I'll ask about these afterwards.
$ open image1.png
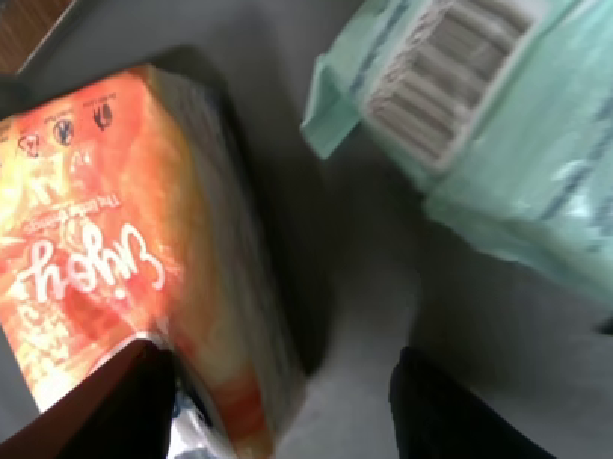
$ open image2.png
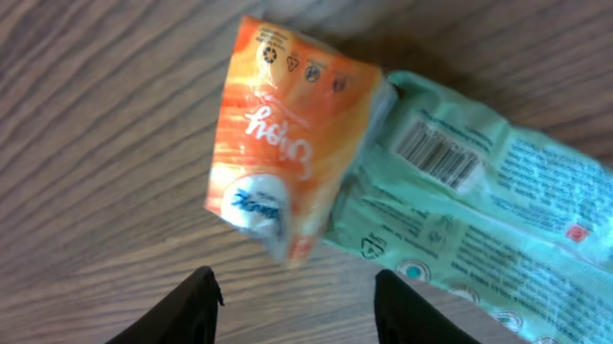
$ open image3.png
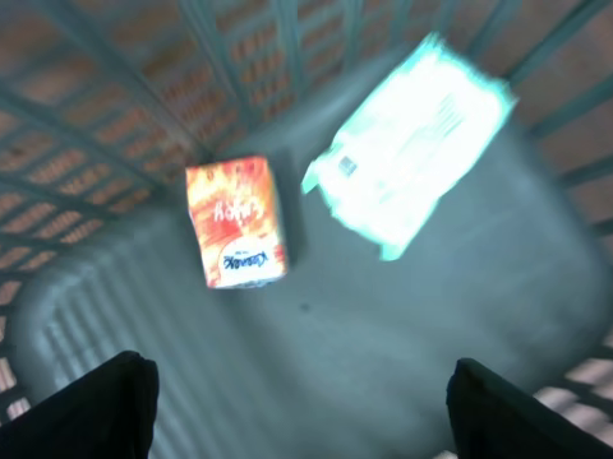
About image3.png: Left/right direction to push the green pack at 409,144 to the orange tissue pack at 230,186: left.
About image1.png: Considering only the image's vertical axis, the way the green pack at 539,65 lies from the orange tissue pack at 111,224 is up.
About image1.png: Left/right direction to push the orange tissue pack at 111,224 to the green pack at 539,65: right.
